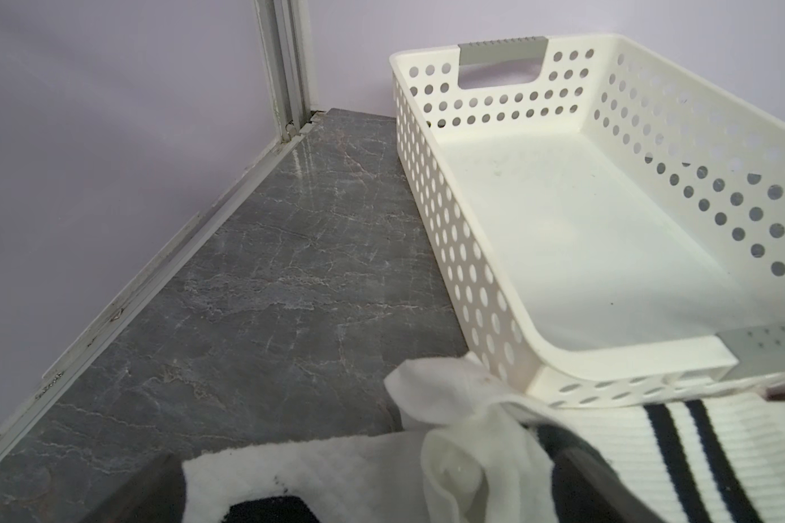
range to the white basket at pixel (476,289) from gripper tips: 11cm.
end effector to the black-striped white sock at pixel (751,453) axial: 5cm.
L/R of the black-striped white sock at pixel (751,453) w.r.t. gripper: Right.
